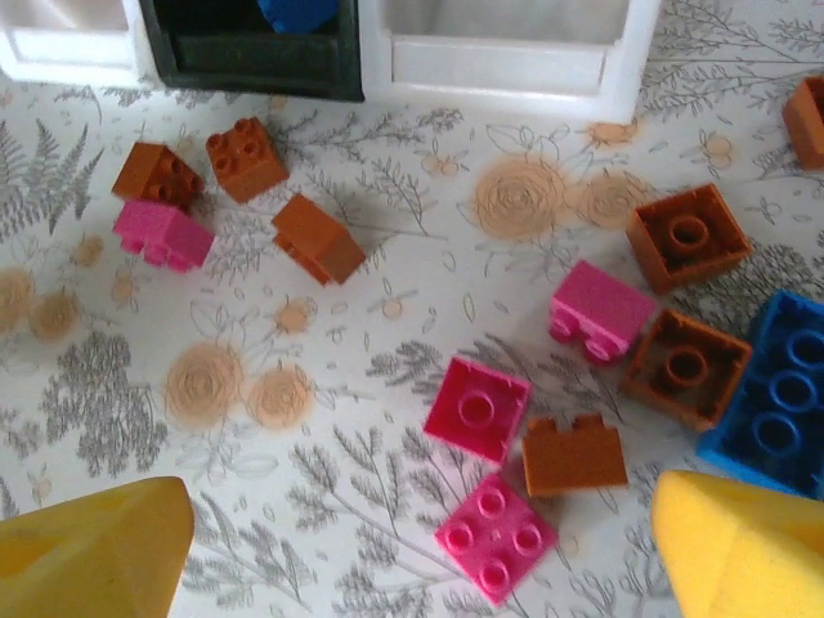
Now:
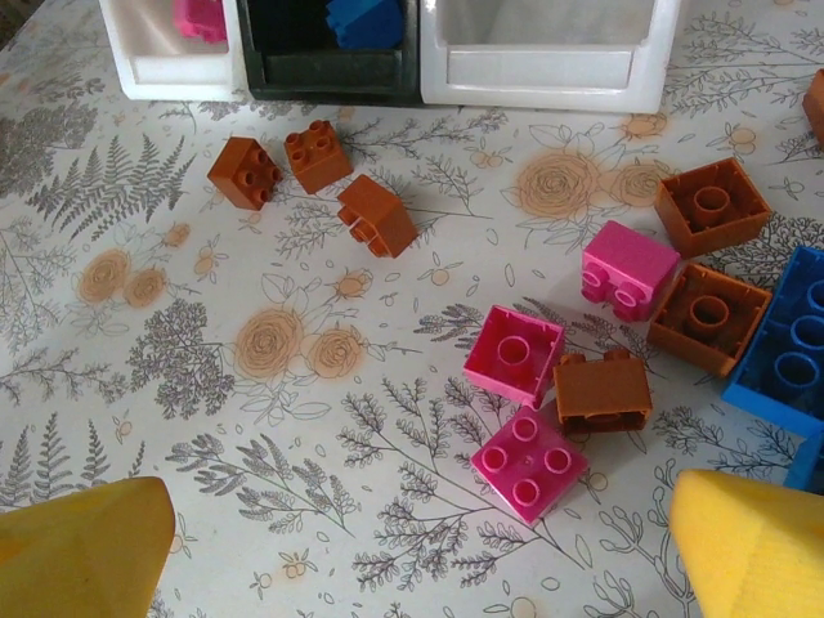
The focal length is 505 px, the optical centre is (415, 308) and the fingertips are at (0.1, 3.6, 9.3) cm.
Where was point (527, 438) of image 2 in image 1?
[494, 515]
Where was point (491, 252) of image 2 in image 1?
[448, 280]
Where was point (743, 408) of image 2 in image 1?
[718, 467]
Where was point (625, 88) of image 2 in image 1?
[595, 93]
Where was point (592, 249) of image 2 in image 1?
[562, 294]
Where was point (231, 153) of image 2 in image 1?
[137, 165]
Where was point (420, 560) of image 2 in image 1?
out of view
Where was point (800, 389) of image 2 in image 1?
[779, 456]
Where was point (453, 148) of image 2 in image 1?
[402, 151]
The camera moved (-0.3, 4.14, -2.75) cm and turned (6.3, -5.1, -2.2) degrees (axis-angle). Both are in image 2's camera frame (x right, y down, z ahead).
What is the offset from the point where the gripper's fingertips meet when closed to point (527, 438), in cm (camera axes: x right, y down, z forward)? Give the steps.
Same point in image 1: (494, 515)
Lens distortion: small
Corrected for the turn = (494, 515) rotated by (-6.3, 5.1, 2.2) degrees = (537, 592)
Disparity in y = 592 − 438 = 154 px
Pixels from centre = 592 − 308 = 284 px
Depth = (focal length × move down − pixels from centre × move ahead) ÷ disparity = (505 × 4.14 − 284 × (-2.75)) ÷ 154 = (2090.7 − (-781)) ÷ 154 = 2871.7 ÷ 154 = 18.6 cm
Right of the camera = (x − centre x) × depth ÷ focal length = (527 − 415) × 18.6 ÷ 505 = 4.1 cm
Down from the camera = (y − centre y) × depth ÷ focal length = (438 − 308) × 18.6 ÷ 505 = 4.8 cm
From the fingertips = (right, down, depth) − fingertips = (4.1, 4.8, 18.6) − (0.1, 3.6, 9.3) = (4.0, 1.2, 9.3) cm
Between the fingers? no
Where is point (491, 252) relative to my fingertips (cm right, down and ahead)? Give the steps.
Same point in image 1: (448, 280)
Lens distortion: small
Corrected for the turn = (448, 280) rotated by (-6.3, 5.1, 2.2) degrees = (494, 338)
Disparity in y = 338 − 252 = 86 px
Pixels from centre = 338 − 308 = 30 px
Depth = (focal length × move down − pixels from centre × move ahead) ÷ disparity = (505 × 4.14 − 30 × (-2.75)) ÷ 86 = (2090.7 − (-82.5)) ÷ 86 = 2173.2 ÷ 86 = 25.3 cm
Right of the camera = (x − centre x) × depth ÷ focal length = (491 − 415) × 25.3 ÷ 505 = 3.8 cm
Down from the camera = (y − centre y) × depth ÷ focal length = (252 − 308) × 25.3 ÷ 505 = -2.8 cm
From the fingertips = (right, down, depth) − fingertips = (3.8, -2.8, 25.3) − (0.1, 3.6, 9.3) = (3.7, -6.4, 16.0) cm
Between the fingers? no
